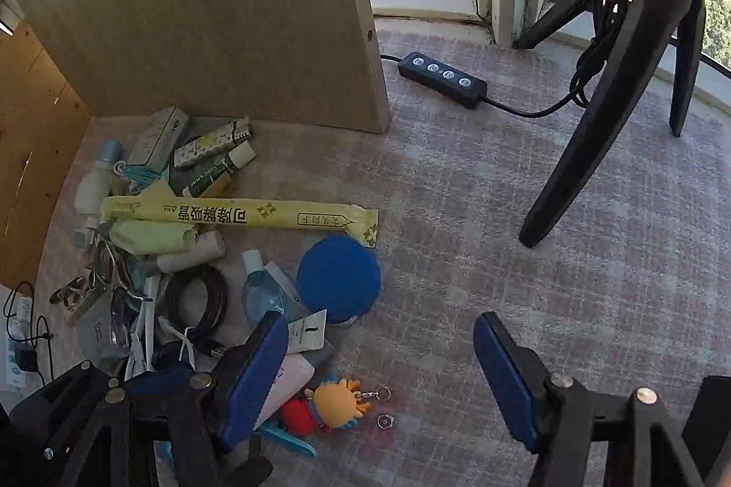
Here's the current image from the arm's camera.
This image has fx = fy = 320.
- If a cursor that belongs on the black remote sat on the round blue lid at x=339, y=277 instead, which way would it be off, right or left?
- left
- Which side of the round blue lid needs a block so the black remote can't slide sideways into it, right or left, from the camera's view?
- right
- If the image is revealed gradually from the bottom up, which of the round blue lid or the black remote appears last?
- the black remote
